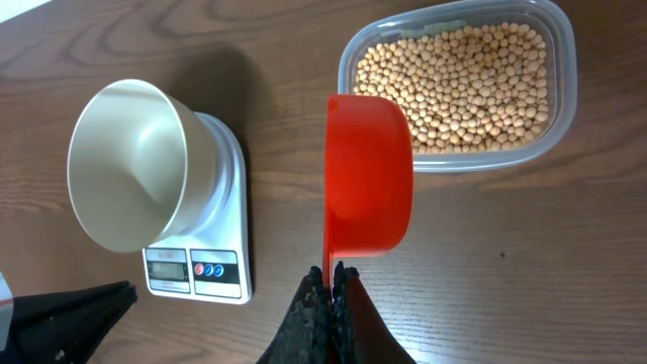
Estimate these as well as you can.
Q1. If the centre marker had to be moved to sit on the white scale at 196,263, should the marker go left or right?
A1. left

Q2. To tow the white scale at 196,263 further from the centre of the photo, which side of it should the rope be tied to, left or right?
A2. left

